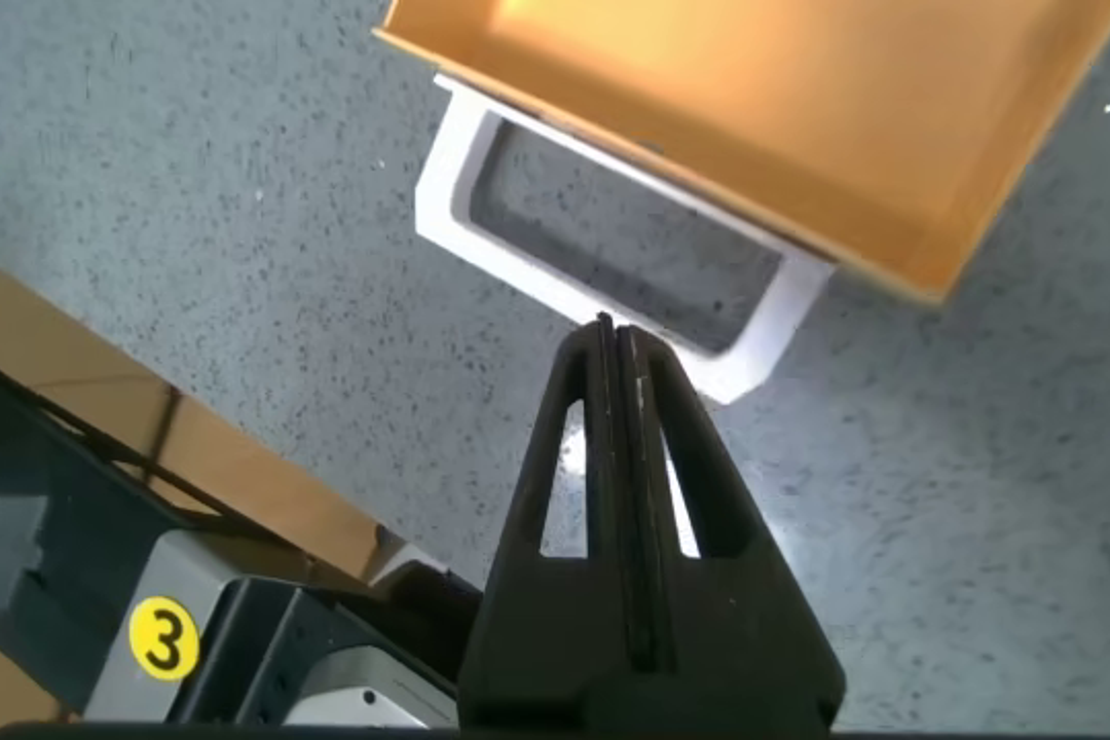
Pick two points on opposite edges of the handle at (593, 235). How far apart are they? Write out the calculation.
True size ~ 14.5 cm
Edge pixels: (432, 149), (787, 340)
Size in the image = sqrt((787 - 432)**2 + (340 - 149)**2) = 403 px
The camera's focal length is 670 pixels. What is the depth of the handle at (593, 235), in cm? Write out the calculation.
Depth = focal length * true size / size in the image = 670 * 14.5 / 403 = 24.1 cm
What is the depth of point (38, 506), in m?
0.404
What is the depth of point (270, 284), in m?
0.317
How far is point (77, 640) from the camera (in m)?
0.401
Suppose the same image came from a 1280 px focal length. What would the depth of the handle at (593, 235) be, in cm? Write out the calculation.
Depth = focal length * true size / size in the image = 1280 * 14.5 / 403 = 46.1 cm
